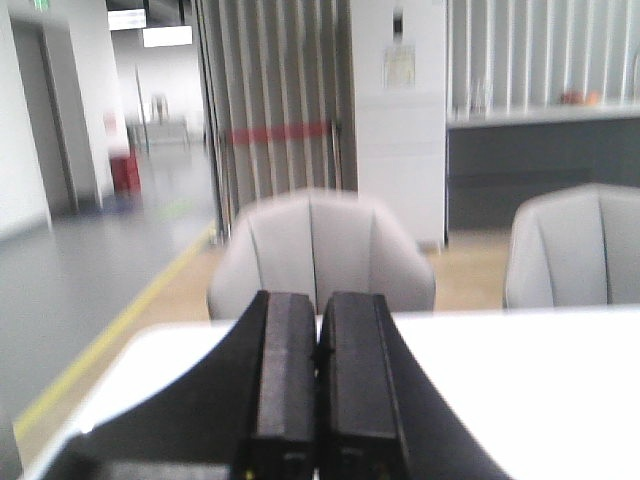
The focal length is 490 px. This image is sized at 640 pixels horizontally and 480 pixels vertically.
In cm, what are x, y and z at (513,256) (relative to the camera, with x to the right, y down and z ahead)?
(39.6, 8.0, 101.3)

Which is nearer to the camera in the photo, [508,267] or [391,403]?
[391,403]

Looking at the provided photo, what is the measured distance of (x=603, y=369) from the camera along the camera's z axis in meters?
0.711

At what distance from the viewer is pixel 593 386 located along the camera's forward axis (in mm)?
673

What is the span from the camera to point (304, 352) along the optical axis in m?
0.092

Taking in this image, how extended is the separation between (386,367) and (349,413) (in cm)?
1.4

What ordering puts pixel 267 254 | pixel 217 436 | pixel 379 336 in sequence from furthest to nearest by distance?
pixel 267 254 > pixel 379 336 > pixel 217 436

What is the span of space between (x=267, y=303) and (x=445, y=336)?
77.0cm

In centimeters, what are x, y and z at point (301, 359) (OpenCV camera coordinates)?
(-0.4, 2.6, 9.0)

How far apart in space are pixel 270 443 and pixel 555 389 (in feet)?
2.330

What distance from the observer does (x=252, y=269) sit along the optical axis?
110.3 centimetres

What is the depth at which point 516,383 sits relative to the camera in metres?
0.689

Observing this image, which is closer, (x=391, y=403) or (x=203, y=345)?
(x=391, y=403)

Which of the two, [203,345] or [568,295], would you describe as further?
[568,295]

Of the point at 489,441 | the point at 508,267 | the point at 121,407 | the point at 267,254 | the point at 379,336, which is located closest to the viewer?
the point at 379,336

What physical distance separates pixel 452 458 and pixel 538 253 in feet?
3.436

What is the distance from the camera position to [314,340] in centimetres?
9.9

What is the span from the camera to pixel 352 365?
8.6 centimetres

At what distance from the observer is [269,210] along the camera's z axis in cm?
116.7

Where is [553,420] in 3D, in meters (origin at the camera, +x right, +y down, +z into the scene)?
(0.287, 0.250, 0.609)

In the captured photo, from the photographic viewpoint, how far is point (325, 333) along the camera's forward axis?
10.1cm

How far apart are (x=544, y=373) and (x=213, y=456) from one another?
75.2cm

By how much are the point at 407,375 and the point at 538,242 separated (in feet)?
3.415
